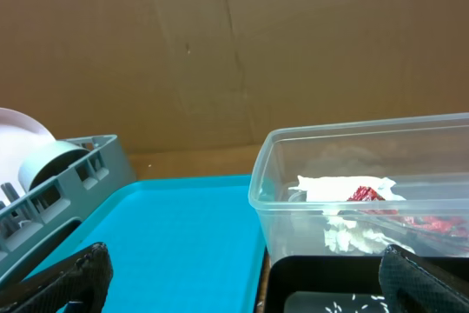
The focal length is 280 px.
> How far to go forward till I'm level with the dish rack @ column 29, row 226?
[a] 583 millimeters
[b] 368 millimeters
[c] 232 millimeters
[c] 232 millimeters
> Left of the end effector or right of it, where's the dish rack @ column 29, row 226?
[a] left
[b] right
[a] left
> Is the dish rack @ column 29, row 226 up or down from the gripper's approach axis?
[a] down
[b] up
[a] down
